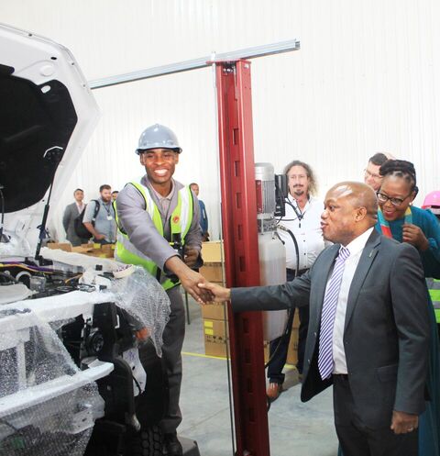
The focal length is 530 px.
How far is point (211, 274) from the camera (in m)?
5.62
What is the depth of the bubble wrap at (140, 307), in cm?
216.2
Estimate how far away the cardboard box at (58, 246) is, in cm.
751.4
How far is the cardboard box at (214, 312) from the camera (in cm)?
507.0
